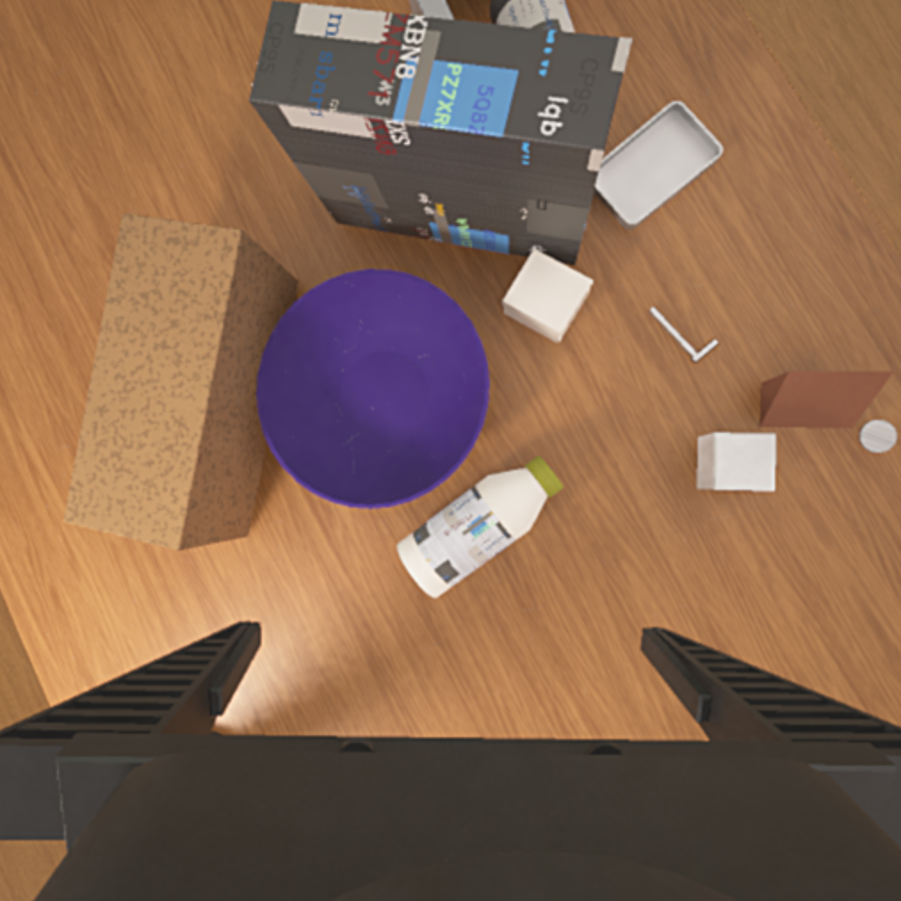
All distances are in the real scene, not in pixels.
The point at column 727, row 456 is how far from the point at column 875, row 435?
0.116 meters
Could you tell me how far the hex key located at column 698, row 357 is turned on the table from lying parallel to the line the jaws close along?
49 degrees
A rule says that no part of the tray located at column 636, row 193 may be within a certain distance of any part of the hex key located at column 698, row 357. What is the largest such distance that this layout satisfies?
0.063 meters
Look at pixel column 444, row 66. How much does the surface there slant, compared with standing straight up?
90 degrees
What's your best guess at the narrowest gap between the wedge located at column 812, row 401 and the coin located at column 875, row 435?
0.005 meters
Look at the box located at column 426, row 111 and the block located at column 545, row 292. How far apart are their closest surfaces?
0.005 meters
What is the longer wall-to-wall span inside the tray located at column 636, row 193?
0.081 meters
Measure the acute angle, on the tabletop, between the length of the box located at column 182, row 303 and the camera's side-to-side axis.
78 degrees
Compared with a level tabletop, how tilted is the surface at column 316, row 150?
90 degrees
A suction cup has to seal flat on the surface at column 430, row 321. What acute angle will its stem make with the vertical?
49 degrees
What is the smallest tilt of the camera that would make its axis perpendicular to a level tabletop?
8 degrees
